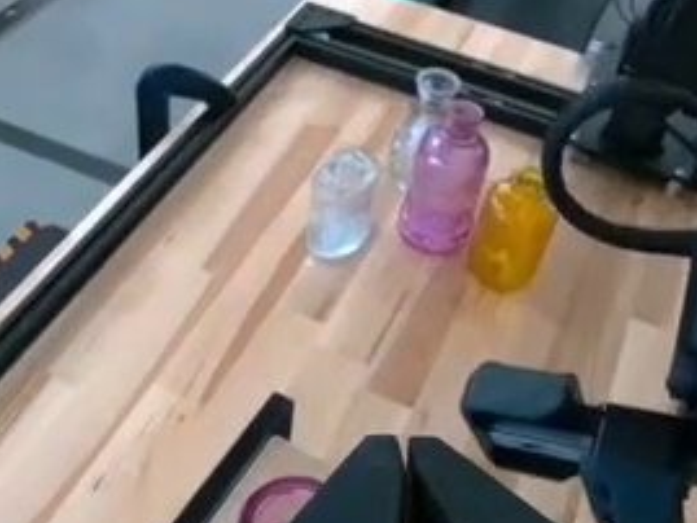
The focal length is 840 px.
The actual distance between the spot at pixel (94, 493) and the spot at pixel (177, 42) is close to 7.2 feet.
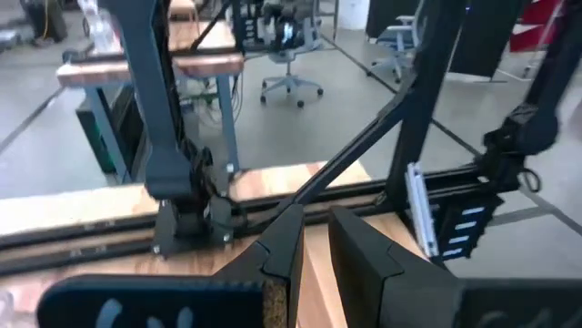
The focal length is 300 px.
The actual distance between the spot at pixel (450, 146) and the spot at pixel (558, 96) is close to 7.0 feet.
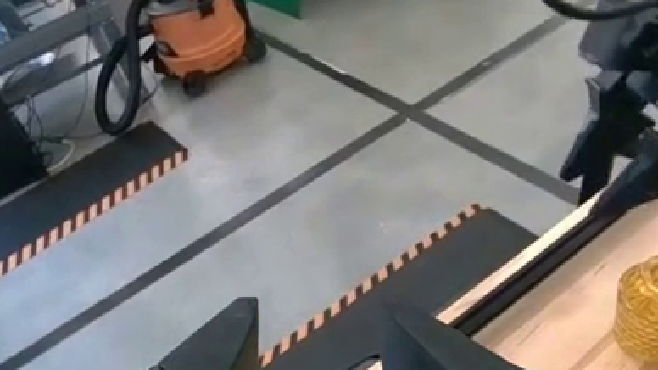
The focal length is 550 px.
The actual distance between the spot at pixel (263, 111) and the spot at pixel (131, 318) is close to 4.2 feet.
